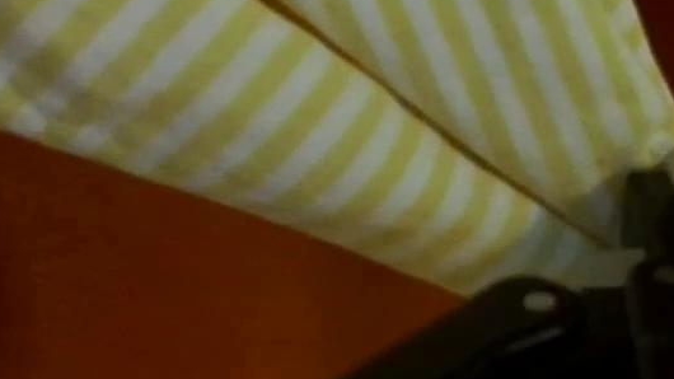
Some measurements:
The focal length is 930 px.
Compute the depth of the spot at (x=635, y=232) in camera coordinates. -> Its depth is about 0.154 m.
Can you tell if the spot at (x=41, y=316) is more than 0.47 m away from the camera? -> no
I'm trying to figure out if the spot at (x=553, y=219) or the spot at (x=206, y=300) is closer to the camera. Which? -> The spot at (x=553, y=219) is nearer the lens.
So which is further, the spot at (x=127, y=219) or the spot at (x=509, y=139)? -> The spot at (x=127, y=219) is the more distant one.
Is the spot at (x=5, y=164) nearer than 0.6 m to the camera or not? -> yes
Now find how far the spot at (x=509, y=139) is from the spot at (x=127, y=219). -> The distance is about 0.262 m.
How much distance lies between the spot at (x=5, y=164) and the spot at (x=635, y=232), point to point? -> They're about 0.273 m apart.
